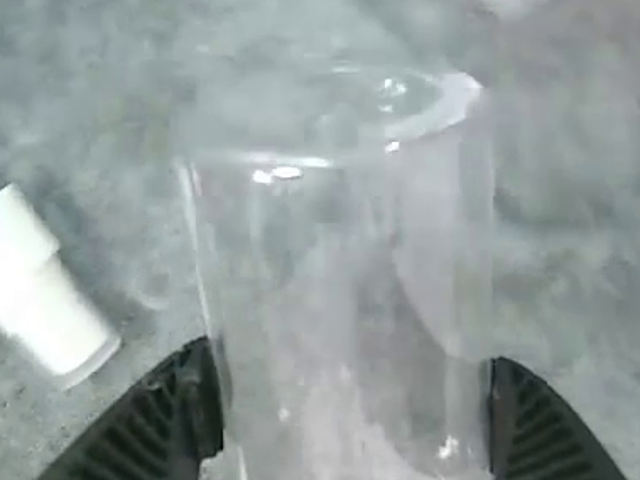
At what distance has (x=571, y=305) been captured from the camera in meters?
0.170

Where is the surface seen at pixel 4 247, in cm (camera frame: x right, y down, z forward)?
(-6.5, 0.2, 16.0)

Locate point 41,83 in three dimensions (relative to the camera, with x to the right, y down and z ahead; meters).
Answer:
(-0.058, -0.032, 0.161)

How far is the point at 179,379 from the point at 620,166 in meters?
0.102

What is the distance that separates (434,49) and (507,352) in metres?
0.070

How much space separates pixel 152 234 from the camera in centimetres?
17.0

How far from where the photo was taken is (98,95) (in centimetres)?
16.1

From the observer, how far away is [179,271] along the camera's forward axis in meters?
0.172

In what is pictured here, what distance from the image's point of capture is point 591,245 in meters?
0.166

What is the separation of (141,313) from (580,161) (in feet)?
0.338

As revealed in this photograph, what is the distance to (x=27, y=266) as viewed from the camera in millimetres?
163

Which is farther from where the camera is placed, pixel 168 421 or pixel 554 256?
pixel 554 256

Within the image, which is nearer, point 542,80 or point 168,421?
point 168,421

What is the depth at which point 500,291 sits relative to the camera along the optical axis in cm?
17.0

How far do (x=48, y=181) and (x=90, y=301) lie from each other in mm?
29

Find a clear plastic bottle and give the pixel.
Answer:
(335, 234)

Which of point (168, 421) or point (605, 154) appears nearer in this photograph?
point (168, 421)

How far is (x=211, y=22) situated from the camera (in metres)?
0.156
